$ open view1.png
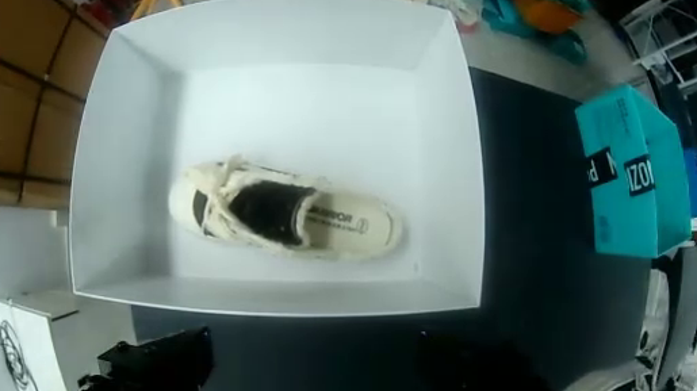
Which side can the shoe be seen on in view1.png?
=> left
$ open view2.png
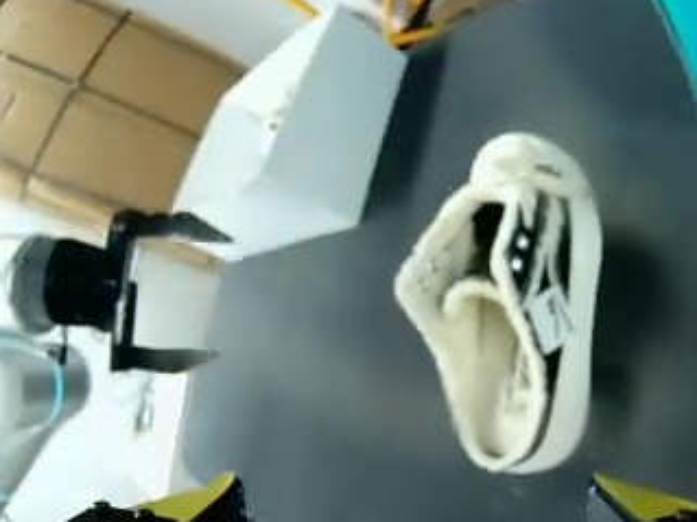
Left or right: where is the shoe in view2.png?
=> right
